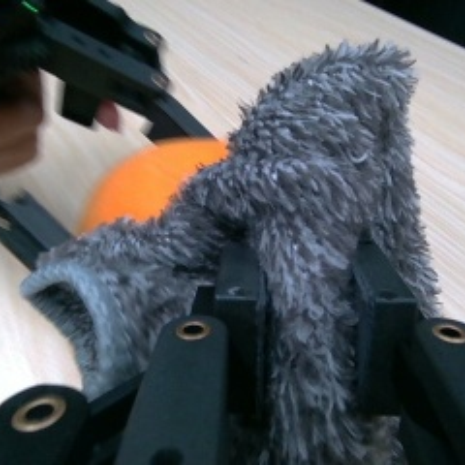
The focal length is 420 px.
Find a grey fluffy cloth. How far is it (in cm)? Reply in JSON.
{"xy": [310, 185], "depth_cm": 8.4}
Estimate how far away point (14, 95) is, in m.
0.19
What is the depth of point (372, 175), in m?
0.09
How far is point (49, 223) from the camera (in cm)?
13.7
